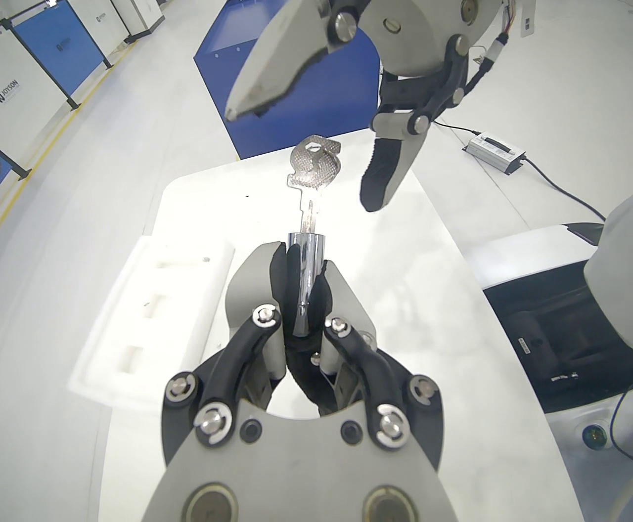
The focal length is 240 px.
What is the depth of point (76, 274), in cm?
139.7
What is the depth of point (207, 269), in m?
0.421
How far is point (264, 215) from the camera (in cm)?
50.7
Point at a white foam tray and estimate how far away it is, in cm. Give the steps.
Location: (97, 346)
Endpoints: (117, 408), (192, 241)
Size in pixels = sqrt((192 - 117)^2 + (408 - 241)^2) = 183 px
True size ≈ 29.0 cm
Distance from the camera = focal length * true size / size in pixels = 240 * 29.0 / 183 = 38.0 cm
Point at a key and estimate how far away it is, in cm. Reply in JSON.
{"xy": [313, 168], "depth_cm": 11.6}
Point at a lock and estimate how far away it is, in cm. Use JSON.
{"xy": [308, 247], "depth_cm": 11.1}
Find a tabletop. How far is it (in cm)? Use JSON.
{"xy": [420, 296], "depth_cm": 35.9}
